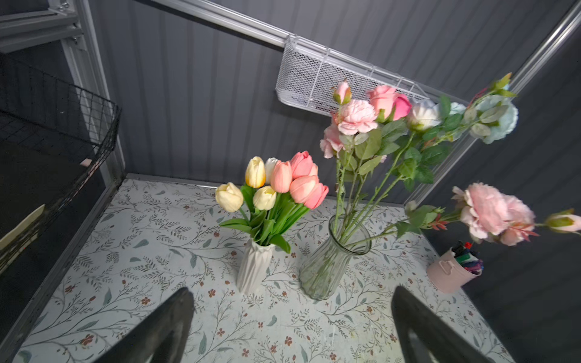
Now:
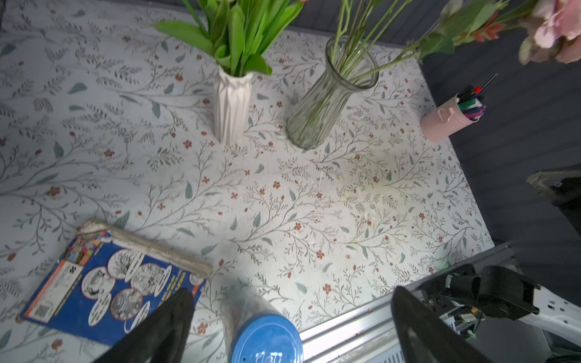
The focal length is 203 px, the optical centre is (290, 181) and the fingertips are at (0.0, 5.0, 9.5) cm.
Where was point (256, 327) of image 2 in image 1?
out of view
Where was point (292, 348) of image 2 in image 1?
out of view
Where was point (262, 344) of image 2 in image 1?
out of view
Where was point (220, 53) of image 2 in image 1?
[255, 233]
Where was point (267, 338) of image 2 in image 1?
out of view
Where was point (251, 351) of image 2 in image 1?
out of view
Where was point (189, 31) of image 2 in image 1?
[238, 223]
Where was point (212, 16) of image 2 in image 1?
[255, 215]
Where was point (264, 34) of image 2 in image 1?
[286, 222]
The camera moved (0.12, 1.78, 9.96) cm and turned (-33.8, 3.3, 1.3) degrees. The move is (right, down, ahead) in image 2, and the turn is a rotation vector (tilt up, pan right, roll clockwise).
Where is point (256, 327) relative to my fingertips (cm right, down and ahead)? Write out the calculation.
Same point in image 1: out of view, so can't triangulate
Depth ≈ 17.8 cm
Right of the camera ≈ -3.0 cm
Down from the camera ≈ 12.0 cm
Offset = (right, down, depth) - fingertips = (-3.0, 12.0, 17.8) - (0.0, 5.0, 9.5) = (-3.0, 7.0, 8.3) cm
Is that point where the fingertips would close? no
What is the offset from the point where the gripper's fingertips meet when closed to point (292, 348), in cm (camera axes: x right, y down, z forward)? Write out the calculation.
Same point in image 1: out of view, so can't triangulate
Depth ≈ 18.3 cm
Right of the camera ≈ 0.2 cm
Down from the camera ≈ 14.1 cm
Offset = (right, down, depth) - fingertips = (0.2, 14.1, 18.3) - (0.0, 5.0, 9.5) = (0.2, 9.1, 8.8) cm
Is that point where the fingertips would close? no
